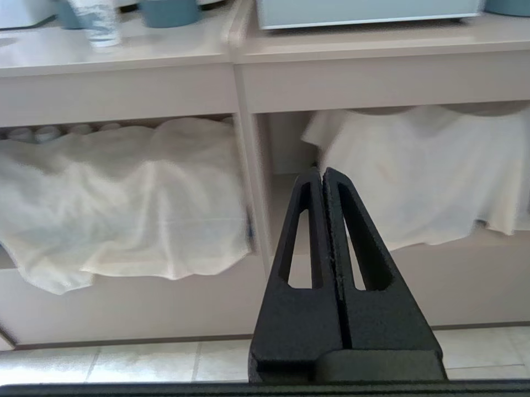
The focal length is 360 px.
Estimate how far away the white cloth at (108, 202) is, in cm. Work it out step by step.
True size: about 37.9 cm
Endpoints: (100, 132), (118, 275)
Size in the image = sqrt((118 - 100)^2 + (275 - 132)^2) = 144 px
Depth = focal length * true size / size in the image = 360 * 37.9 / 144 = 94.8 cm
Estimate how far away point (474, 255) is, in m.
0.91
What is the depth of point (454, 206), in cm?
86.3
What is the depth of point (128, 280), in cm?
93.0
